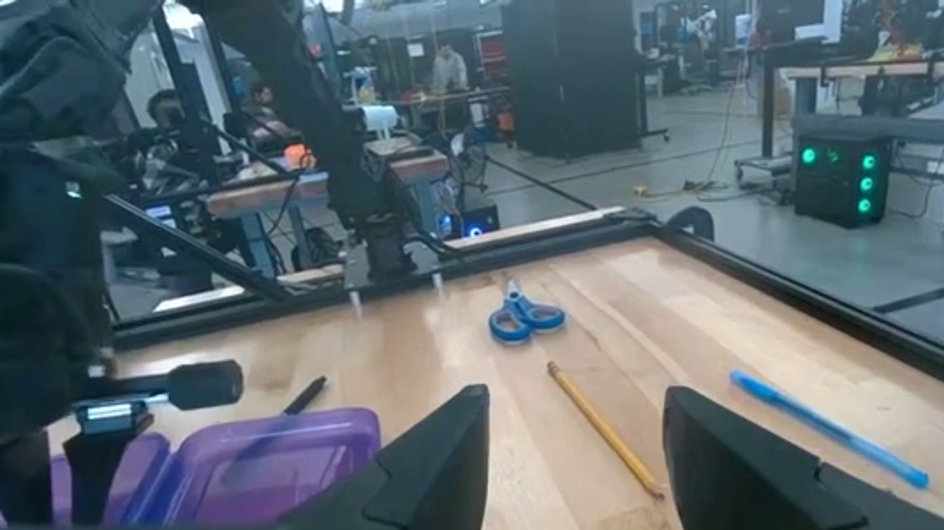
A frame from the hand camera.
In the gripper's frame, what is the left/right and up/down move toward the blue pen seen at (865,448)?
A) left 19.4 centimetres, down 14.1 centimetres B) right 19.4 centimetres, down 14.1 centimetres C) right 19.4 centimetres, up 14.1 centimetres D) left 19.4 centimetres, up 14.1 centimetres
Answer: B
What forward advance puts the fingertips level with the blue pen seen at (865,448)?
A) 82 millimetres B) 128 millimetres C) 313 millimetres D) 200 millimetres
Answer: D
